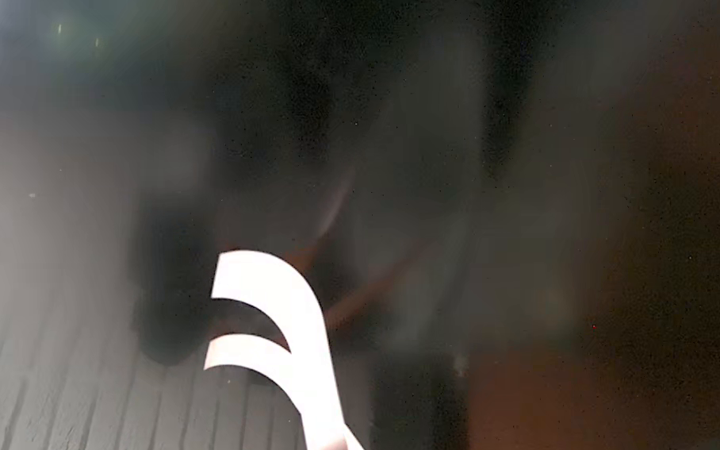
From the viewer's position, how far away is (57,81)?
0.09 meters

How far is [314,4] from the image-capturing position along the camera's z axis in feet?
0.24

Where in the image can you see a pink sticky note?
(308, 375)

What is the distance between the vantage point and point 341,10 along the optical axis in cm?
7.2

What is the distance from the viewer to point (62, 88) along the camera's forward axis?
0.293 feet
